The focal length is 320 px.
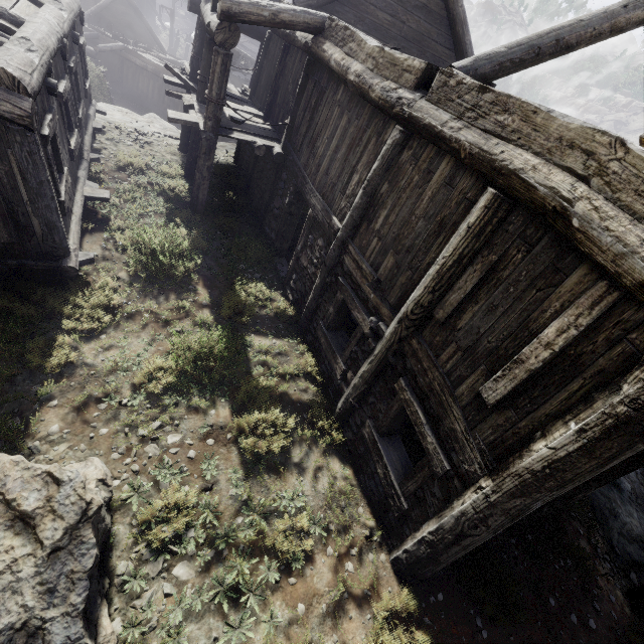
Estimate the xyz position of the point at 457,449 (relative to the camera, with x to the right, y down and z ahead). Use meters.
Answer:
(1.71, 1.60, 4.06)

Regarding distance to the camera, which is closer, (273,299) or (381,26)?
(273,299)

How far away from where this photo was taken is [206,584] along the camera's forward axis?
13.2 feet

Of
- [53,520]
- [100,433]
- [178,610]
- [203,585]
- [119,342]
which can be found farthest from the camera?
[119,342]

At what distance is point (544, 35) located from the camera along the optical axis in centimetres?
497

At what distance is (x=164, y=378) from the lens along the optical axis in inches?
227

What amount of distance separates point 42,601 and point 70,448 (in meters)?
2.20

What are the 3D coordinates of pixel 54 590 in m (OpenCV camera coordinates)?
(-2.38, 2.39, 2.87)

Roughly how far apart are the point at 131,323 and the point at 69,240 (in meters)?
2.14

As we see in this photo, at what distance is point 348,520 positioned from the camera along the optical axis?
5.21 metres

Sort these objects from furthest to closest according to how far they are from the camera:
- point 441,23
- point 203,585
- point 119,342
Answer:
point 441,23 → point 119,342 → point 203,585

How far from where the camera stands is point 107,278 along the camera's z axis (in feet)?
22.0

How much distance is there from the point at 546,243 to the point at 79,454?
6482 mm

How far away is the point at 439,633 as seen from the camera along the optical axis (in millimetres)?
4559

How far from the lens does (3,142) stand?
4.74 meters

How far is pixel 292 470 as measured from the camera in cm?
548

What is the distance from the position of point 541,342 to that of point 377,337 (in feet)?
8.71

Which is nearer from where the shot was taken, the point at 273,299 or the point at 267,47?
the point at 273,299

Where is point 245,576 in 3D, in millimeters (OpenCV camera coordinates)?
(-1010, 3335, 4227)

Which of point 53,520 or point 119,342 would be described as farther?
point 119,342

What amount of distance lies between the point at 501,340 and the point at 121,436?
5.50 metres

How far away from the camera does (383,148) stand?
5.48 meters

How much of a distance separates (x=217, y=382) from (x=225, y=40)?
25.3 feet
